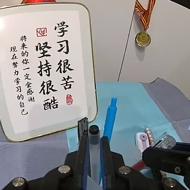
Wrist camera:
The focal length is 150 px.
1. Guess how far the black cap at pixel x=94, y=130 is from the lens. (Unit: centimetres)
11.1 centimetres
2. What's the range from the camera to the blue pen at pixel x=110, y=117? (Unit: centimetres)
16.4 centimetres
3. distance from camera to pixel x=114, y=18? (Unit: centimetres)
49.2 centimetres
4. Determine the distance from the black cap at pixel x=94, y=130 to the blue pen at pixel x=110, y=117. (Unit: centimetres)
5.6 centimetres
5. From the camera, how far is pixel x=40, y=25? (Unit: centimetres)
22.1 centimetres
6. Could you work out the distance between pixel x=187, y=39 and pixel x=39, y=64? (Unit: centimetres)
66.5 centimetres
